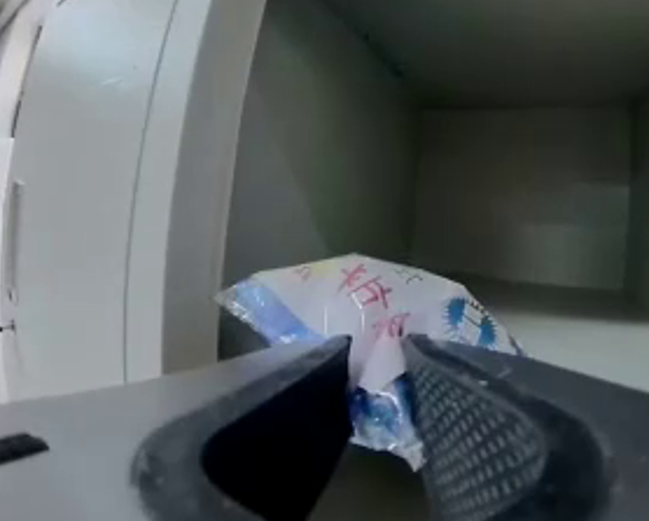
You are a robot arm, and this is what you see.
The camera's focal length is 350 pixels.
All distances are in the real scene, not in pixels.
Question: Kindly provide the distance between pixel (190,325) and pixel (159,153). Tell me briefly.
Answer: Best guess: 7.5 cm.

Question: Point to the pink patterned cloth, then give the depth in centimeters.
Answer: I can't tell, because I don't see any pink patterned cloth.

